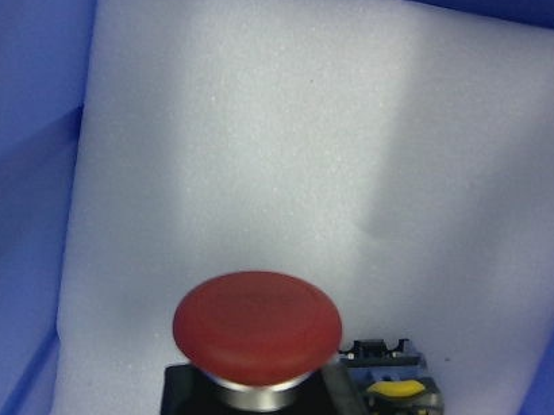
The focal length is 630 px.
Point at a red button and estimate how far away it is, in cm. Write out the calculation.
Location: (256, 329)
Endpoints: (173, 329), (341, 329)
Size in pixels = 341 − 173 = 168 px
Real size ≈ 4.1 cm
Depth = focal length × real size / size in pixels = 630 × 4.1 / 168 = 15.4 cm
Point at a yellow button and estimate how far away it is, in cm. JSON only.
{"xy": [410, 387], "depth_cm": 18.9}
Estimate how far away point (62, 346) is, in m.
0.230
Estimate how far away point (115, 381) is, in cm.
23.4
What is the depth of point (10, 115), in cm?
14.1
